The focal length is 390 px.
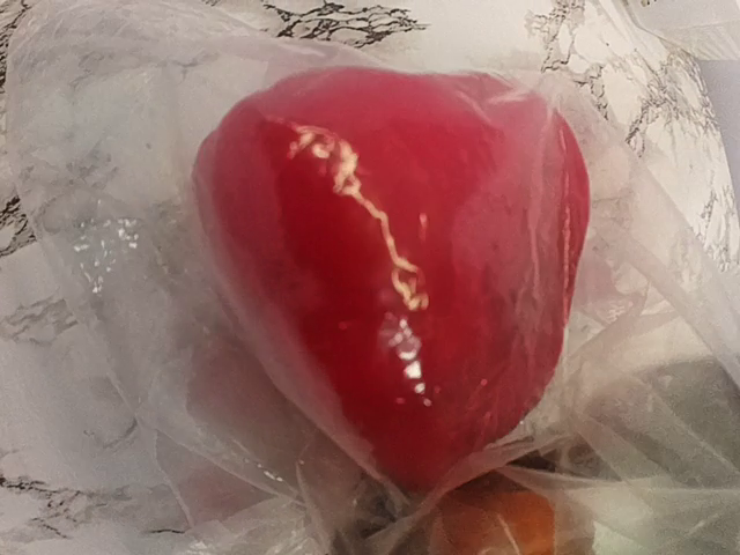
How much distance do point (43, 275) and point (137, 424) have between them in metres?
0.046

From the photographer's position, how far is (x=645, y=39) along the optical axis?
0.830 feet

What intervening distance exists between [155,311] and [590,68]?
0.254 m

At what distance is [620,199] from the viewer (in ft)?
0.642

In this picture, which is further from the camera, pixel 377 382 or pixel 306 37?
pixel 306 37

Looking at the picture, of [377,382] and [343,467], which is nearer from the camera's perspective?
[377,382]

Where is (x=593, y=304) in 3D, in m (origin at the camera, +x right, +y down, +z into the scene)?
(0.111, 0.010, 0.179)

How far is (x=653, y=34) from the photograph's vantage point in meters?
0.257

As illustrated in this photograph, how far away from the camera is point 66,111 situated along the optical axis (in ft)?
0.246

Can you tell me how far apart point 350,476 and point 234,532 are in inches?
1.59

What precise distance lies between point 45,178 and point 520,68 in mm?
190

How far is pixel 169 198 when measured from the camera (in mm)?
90

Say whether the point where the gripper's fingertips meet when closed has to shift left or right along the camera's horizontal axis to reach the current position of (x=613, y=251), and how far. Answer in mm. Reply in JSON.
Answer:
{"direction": "right", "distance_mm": 130}

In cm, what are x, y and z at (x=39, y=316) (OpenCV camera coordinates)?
(-8.6, 0.8, 7.4)

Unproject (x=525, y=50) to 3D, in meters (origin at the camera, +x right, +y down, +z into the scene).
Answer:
(0.073, -0.115, 0.159)

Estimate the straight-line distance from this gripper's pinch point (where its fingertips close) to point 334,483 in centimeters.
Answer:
1.6

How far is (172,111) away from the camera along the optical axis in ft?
0.295

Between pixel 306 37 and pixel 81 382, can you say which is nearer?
pixel 81 382

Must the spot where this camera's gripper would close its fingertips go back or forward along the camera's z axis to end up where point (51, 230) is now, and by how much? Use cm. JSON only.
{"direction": "back", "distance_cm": 1.8}

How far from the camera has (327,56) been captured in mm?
111

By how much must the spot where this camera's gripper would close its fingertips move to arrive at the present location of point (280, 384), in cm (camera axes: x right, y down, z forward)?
(-2.6, -2.7, 0.5)

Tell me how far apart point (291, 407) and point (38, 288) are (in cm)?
7.6

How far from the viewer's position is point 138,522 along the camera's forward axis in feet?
0.270

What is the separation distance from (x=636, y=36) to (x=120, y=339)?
1.322 ft

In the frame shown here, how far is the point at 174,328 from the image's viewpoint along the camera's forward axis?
0.091 m
